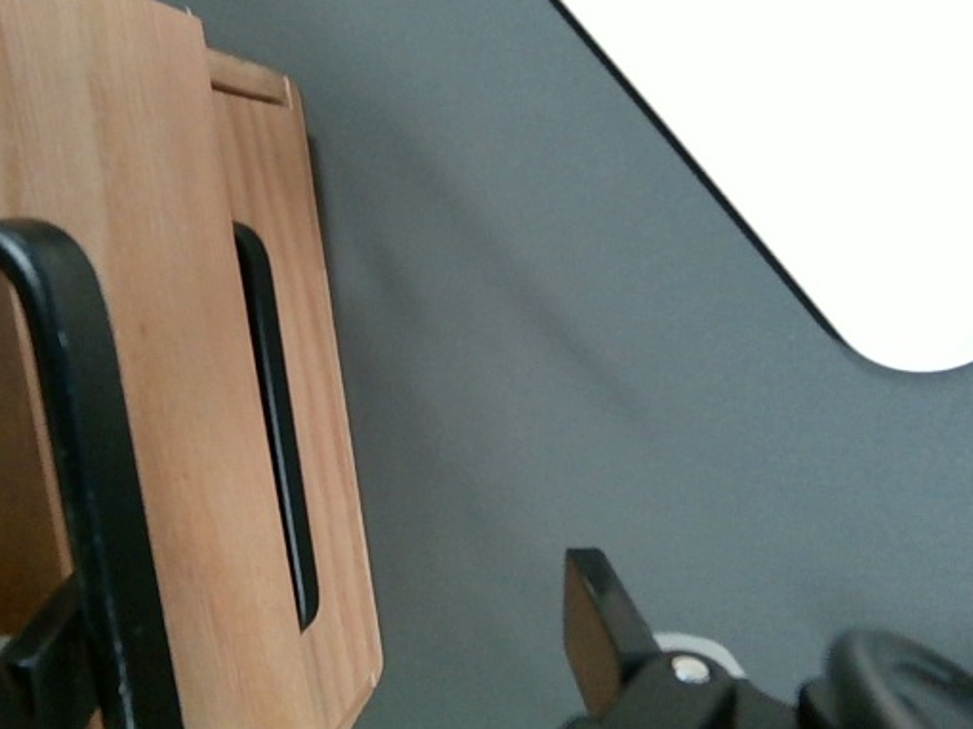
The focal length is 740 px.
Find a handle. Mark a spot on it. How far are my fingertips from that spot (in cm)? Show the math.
Where the fingertips would meet: pixel (340, 562), depth ≈ 15.5 cm
Handle: pixel (252, 256), depth ≈ 28.0 cm
Ahead = object depth − fingertip depth = 28.0 − 15.5 = 12.5 cm
Right of the fingertips ≈ -4.1 cm
Down from the fingertips ≈ -7.4 cm
Straight-line distance = √(ahead² + right² + down²) = √(12.5² + (-4.1)² + (-7.4)²) = 15.1 cm
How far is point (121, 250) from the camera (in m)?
0.193
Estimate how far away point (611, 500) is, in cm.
37.0
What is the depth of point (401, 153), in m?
0.385
